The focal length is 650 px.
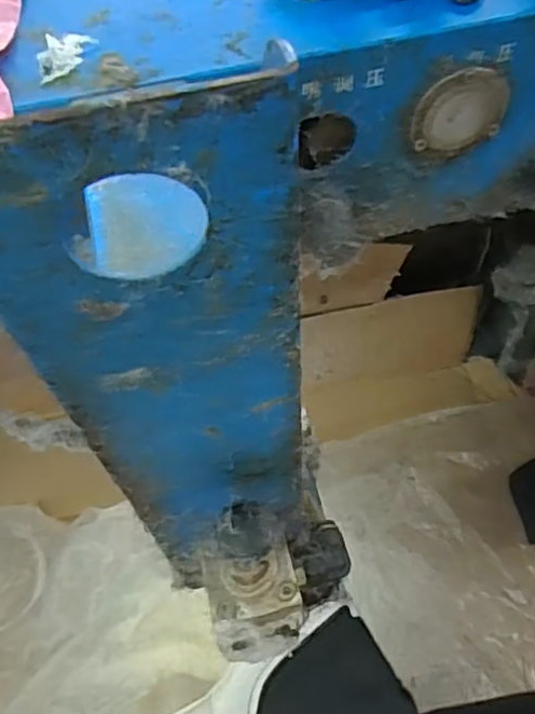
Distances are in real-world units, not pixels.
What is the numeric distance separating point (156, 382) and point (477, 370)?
64.0 centimetres

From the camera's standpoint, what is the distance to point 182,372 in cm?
15.3

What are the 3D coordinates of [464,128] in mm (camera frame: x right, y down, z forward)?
(115, -133, 372)

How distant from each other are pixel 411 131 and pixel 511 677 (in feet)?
1.557

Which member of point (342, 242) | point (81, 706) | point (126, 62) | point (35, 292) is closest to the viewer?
point (35, 292)

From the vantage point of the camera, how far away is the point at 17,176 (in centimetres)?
9.7

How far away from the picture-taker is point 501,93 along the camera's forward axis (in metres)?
0.358

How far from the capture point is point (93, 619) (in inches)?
23.49

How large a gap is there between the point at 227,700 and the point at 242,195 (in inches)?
14.85

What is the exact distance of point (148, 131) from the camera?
0.096 metres

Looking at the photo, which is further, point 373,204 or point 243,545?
point 373,204

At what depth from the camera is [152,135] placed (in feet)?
0.319

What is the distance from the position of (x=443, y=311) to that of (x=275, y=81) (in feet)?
1.910

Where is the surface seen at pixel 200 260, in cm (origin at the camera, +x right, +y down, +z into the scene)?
(-1.3, -1.8, 12.3)

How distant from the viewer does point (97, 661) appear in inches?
22.96

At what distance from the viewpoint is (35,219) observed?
4.16 inches

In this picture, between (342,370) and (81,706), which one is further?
(342,370)

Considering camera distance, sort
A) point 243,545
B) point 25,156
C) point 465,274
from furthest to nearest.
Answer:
point 465,274 → point 243,545 → point 25,156

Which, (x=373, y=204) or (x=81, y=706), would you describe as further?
(x=81, y=706)

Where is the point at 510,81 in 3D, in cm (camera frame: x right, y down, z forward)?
(13.5, -15.3, 35.3)

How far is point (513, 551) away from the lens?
0.621m

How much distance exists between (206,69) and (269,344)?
211 millimetres

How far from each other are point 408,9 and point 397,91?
1.58 inches
